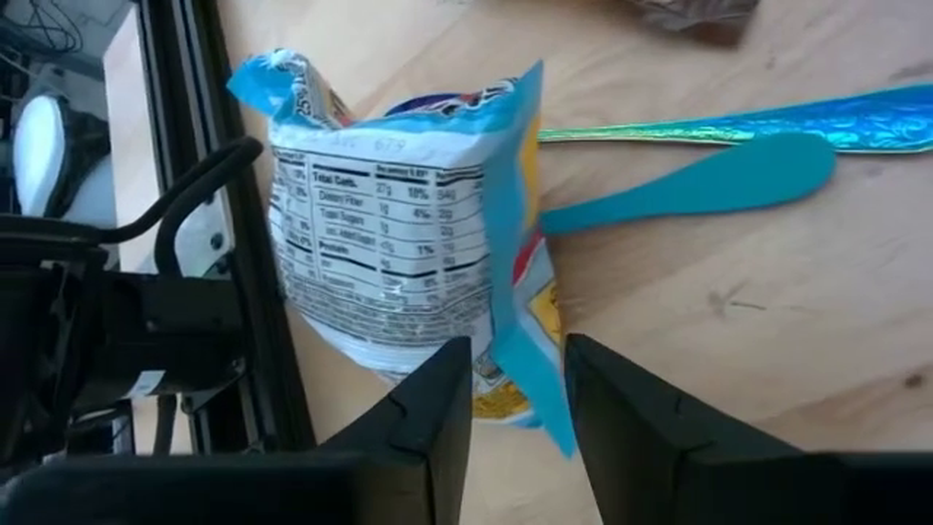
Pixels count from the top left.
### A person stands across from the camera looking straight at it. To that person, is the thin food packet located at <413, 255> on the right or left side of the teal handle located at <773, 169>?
right

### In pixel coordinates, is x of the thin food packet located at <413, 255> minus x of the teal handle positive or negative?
negative

